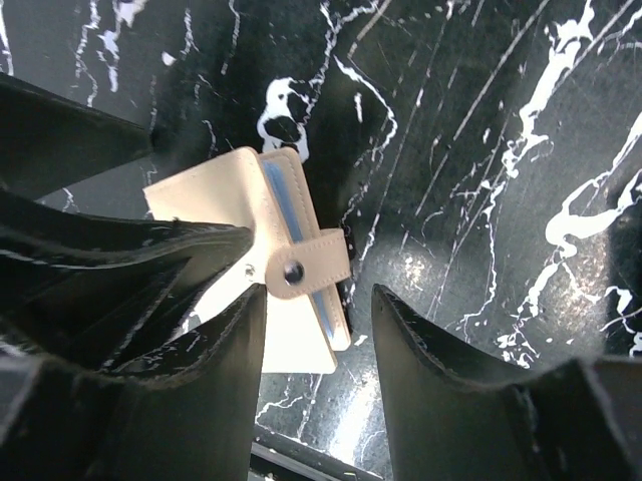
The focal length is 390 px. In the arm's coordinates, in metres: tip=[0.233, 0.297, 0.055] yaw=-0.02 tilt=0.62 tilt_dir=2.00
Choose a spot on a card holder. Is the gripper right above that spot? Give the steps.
Card holder: pixel (244, 187)
Where the gripper would land: (336, 274)
Offset right in the picture: about -0.034 m
Offset up in the picture: about 0.038 m
Picture right, in the arm's axes = (cos(yaw), sin(yaw)) = (cos(-0.02), sin(-0.02)) = (1.000, -0.020)
Picture up, in the arm's axes = (-sin(yaw), cos(yaw)) = (0.020, 1.000)
Move = offset right * picture right + offset up * picture up = -0.034 * (1.000, -0.020) + 0.038 * (0.020, 1.000) = (-0.033, 0.039) m
Target = tip + move = (0.233, 0.297) + (-0.033, 0.039) = (0.200, 0.336) m
Length of the move = sqrt((-0.033)^2 + 0.039^2) = 0.051 m
Lined up (within 0.02 m)? 0.051 >= 0.02, so no
